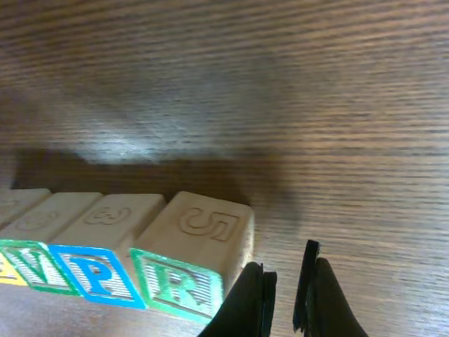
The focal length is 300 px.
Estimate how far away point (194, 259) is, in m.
0.09
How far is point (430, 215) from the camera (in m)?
0.09
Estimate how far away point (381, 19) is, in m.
0.07
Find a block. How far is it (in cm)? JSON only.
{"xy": [191, 252], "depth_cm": 9.1}
